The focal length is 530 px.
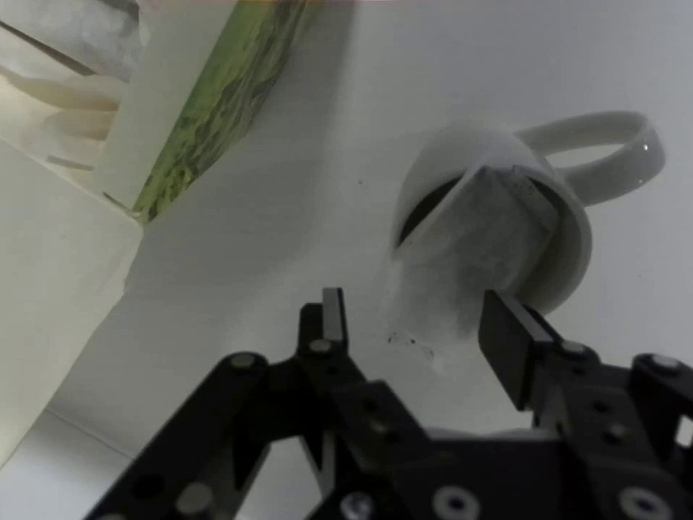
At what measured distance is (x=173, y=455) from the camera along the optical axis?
0.089m

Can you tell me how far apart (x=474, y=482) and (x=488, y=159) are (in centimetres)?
12.3

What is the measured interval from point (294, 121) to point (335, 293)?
0.167 m

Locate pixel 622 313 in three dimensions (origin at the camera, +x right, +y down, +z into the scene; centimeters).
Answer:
(16.7, 3.3, 32.7)

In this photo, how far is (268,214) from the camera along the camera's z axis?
329 millimetres

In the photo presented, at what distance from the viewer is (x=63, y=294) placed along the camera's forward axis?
0.649 ft

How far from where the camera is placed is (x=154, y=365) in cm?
42.1

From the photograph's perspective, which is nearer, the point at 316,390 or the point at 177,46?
the point at 316,390

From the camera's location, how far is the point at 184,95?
0.164 m

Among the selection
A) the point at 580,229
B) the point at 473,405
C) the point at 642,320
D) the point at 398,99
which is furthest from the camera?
the point at 473,405

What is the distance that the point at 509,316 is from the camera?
0.154 m

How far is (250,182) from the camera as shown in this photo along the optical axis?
0.319m

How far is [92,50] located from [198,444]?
0.198m

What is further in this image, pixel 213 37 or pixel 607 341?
pixel 607 341

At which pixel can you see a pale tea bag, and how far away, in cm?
(487, 232), 18.7 cm

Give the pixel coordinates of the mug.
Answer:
[461,149]

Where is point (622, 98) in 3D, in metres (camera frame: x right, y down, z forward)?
(0.135, -0.079, 0.265)

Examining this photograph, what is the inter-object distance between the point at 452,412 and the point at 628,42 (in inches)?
10.35

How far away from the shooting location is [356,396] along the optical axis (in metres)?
0.101
